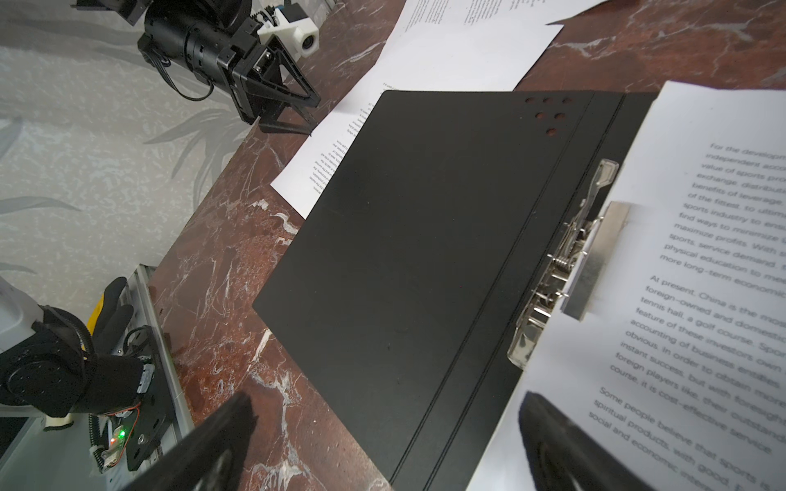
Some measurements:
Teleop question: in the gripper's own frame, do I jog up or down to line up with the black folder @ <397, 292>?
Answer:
down
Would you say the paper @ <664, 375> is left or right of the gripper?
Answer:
right
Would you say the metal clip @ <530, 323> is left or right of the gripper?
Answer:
right
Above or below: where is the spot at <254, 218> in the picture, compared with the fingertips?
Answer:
above
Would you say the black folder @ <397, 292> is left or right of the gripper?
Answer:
right
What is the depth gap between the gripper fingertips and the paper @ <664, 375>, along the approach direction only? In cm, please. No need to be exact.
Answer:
3
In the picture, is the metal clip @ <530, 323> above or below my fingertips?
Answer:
above
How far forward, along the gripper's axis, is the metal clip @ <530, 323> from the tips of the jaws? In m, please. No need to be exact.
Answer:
0.07
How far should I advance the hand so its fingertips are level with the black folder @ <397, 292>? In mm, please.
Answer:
132
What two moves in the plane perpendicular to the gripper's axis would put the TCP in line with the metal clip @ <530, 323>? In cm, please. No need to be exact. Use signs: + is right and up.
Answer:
9, -3
